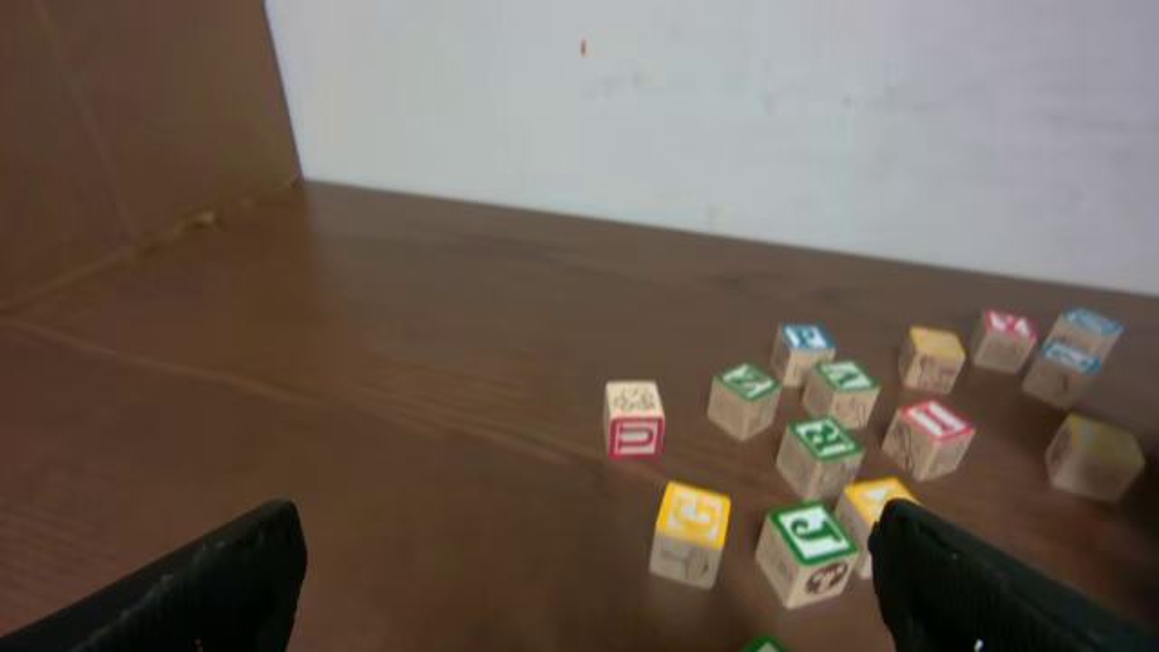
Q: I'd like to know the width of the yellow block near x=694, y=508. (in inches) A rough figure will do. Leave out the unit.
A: 1
